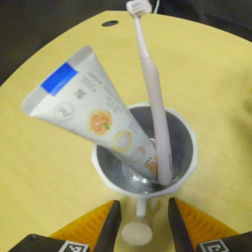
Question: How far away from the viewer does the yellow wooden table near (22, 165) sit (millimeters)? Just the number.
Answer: 327

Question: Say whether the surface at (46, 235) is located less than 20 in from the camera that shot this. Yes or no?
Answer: yes

